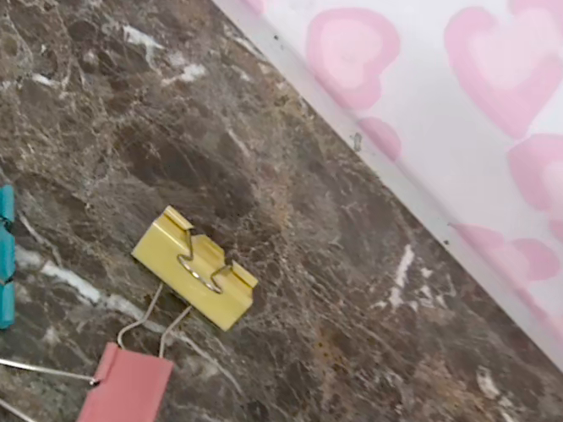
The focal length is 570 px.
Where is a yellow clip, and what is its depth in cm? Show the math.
Position in the image: (189, 262)
Endpoints: (149, 229), (246, 310)
Size in pixels = sqrt((246 - 149)^2 + (310 - 229)^2) = 126 px
Real size: about 5.0 cm
Distance = focal length * real size / size in pixels = 570 * 5.0 / 126 = 22.6 cm
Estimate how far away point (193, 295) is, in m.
0.235
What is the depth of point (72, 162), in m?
0.242
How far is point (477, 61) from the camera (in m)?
0.300
